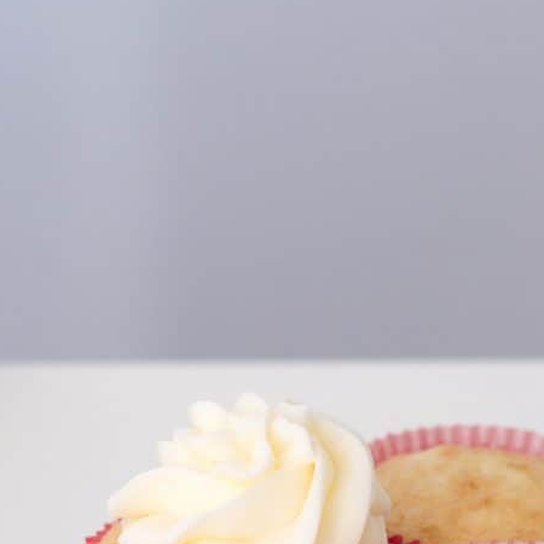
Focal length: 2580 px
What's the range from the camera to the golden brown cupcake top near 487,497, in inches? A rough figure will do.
24 inches.
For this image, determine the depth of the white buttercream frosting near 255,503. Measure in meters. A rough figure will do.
0.55 meters.
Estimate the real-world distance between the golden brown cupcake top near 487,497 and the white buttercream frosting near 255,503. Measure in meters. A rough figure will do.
0.08 meters.
